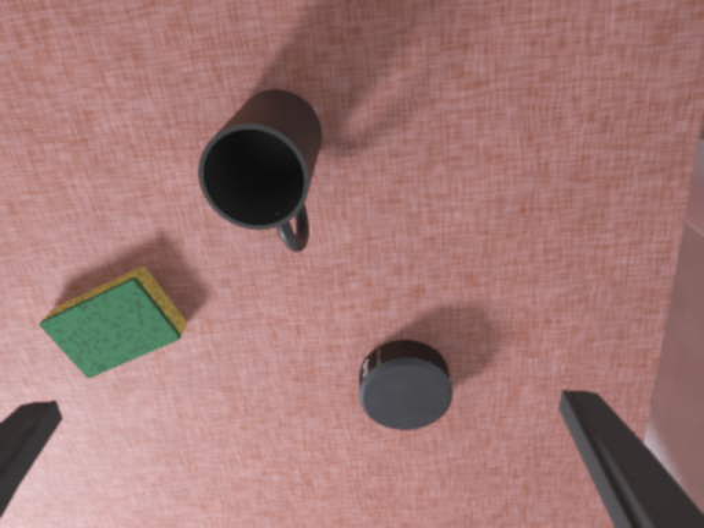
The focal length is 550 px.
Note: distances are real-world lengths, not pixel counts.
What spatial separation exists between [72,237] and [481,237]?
13.57 inches

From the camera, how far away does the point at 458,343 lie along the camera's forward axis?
1.657ft

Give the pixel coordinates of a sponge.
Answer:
(114,323)

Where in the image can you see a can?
[404, 385]

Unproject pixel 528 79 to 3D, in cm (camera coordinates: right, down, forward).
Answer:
(12.7, -13.3, 39.4)

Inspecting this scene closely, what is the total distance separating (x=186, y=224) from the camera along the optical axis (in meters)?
0.456

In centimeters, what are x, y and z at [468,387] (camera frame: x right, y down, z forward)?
(11.2, 11.9, 52.9)

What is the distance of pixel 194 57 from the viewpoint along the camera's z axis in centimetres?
39.3

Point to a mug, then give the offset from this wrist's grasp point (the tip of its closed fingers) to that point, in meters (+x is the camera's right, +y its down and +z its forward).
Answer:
(264, 165), offset (-0.060, -0.103, 0.322)

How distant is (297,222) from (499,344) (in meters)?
0.227

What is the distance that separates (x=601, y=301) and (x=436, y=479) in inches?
10.26

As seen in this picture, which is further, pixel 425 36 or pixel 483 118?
pixel 483 118

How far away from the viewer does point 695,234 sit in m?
0.794

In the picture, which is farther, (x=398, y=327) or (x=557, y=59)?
(x=398, y=327)

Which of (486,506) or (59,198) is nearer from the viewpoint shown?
(59,198)

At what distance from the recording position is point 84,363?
497mm

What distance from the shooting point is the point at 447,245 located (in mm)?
458

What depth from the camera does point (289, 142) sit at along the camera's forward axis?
0.317 m

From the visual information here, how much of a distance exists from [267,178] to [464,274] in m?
0.185

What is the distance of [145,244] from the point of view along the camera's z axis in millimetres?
465
